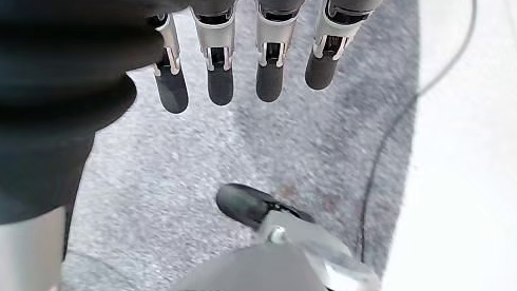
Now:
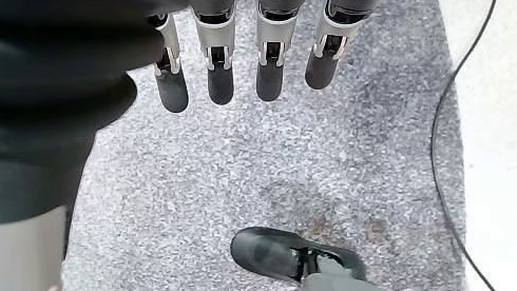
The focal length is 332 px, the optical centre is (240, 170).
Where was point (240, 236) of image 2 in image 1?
[225, 188]
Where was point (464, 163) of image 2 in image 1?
[410, 164]
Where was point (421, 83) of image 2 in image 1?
[391, 97]
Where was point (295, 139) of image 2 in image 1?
[285, 122]
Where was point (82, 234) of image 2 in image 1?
[99, 165]
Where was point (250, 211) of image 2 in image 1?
[237, 171]
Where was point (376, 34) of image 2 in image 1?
[365, 51]
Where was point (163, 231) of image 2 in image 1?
[164, 174]
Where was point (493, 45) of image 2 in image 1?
[454, 79]
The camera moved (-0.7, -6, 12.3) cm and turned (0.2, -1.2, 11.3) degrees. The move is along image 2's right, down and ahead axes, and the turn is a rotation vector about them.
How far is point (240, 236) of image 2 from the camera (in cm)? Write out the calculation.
In image 1: (225, 188)
Lens distortion: small
With the camera's turn undone = (225, 188) rotated by (-0.2, 1.2, -11.3) degrees = (236, 191)
Shift in y = 191 − 236 = -45 px
Pixels from centre = 191 − 170 = 21 px
Depth = (focal length × move down − pixels from centre × move ahead) ÷ shift = (332 × (-6) − 21 × 12.3) ÷ (-45) = (-1992 − 258.3) ÷ (-45) = -2250.3 ÷ (-45) = 50.0 cm
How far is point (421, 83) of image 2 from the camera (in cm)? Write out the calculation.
In image 1: (391, 97)
Lens distortion: small
With the camera's turn undone = (391, 97) rotated by (-0.2, 1.2, -11.3) degrees = (382, 68)
Shift in x = 382 − 421 = -39 px
Pixels from centre = 382 − 240 = 142 px
Depth = (focal length × move right − pixels from centre × move ahead) ÷ shift = (332 × (-0.7) − 142 × 12.3) ÷ (-39) = (-232.4 − 1746.6) ÷ (-39) = -1979 ÷ (-39) = 50.7 cm
